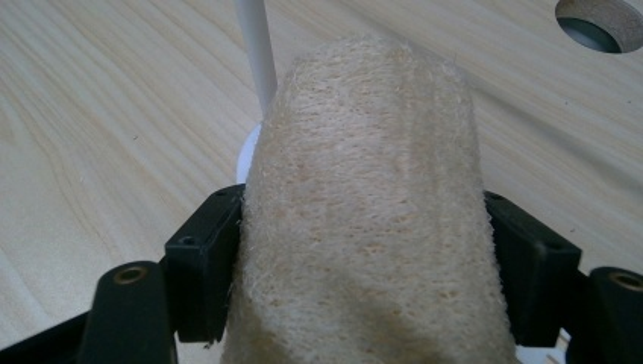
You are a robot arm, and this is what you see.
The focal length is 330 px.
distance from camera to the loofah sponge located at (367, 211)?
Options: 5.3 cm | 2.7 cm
5.3 cm
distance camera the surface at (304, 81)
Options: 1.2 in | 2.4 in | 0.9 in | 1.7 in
2.4 in
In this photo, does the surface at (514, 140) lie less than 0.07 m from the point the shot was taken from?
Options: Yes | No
No
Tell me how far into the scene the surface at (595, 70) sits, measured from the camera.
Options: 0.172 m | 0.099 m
0.172 m
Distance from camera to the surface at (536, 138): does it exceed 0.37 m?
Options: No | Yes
No
